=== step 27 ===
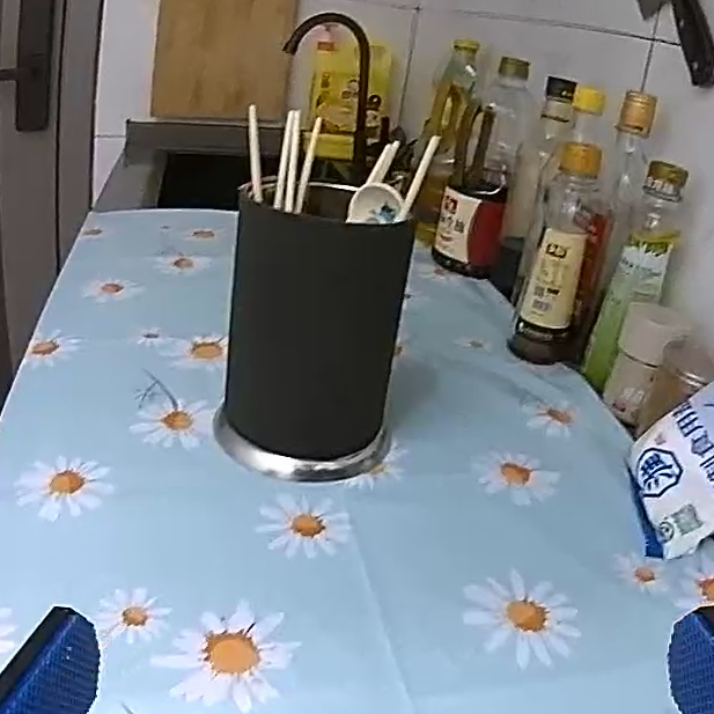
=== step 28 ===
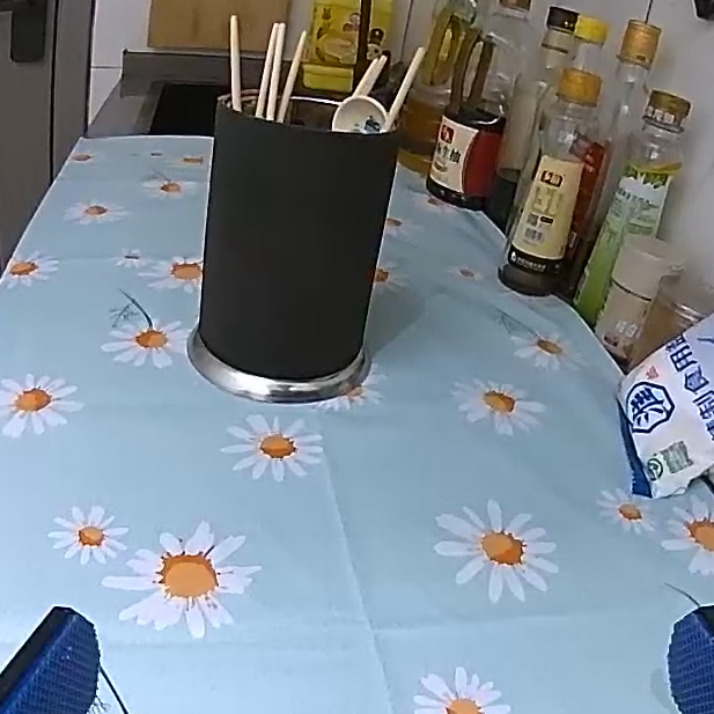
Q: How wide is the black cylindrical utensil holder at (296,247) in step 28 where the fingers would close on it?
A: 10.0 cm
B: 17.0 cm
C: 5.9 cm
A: A
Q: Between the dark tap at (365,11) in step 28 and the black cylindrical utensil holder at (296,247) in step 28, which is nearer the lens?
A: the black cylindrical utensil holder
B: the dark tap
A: A
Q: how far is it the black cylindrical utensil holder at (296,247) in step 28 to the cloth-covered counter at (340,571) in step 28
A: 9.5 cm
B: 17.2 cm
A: B
